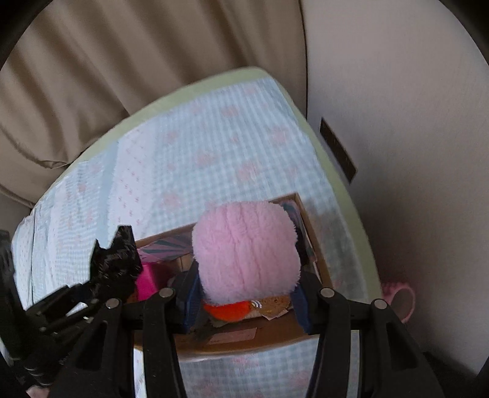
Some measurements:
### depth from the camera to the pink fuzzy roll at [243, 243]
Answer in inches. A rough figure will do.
about 3 inches

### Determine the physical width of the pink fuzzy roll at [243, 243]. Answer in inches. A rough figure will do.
about 2 inches

